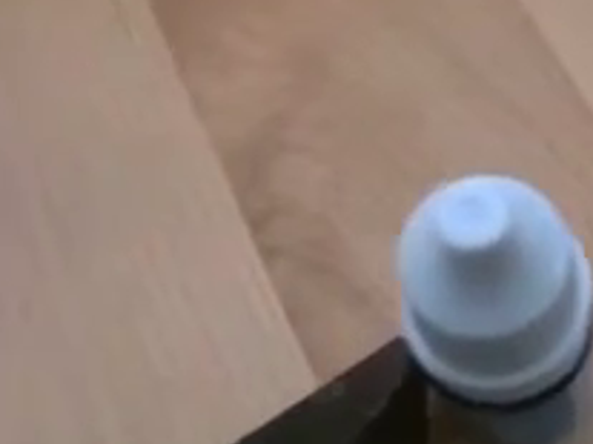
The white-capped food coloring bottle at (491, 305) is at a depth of 79 mm.
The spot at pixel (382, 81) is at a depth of 126 mm.
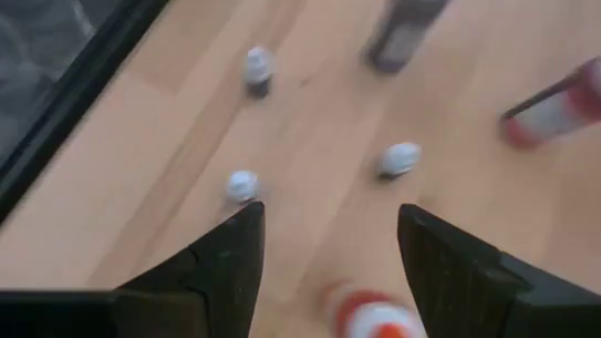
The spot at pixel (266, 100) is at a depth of 260 mm.
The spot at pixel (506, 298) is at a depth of 62 mm.
